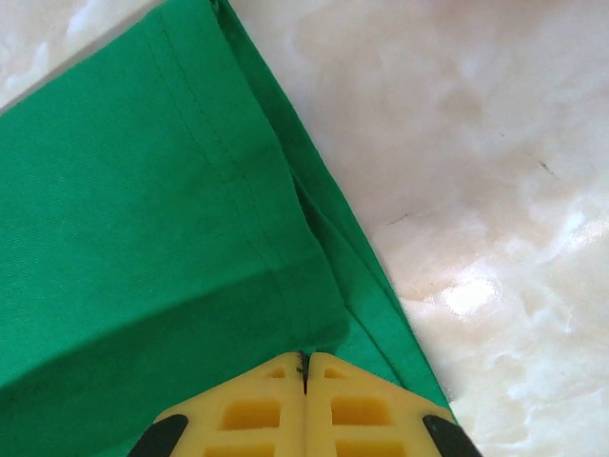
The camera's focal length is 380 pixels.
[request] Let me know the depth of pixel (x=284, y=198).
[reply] Approximately 127mm.
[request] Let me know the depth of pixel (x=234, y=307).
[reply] Approximately 136mm.
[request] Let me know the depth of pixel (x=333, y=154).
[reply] Approximately 126mm.
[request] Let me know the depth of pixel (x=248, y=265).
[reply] Approximately 132mm.
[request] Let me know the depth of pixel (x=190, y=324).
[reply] Approximately 138mm.
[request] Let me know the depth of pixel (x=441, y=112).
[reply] Approximately 121mm.
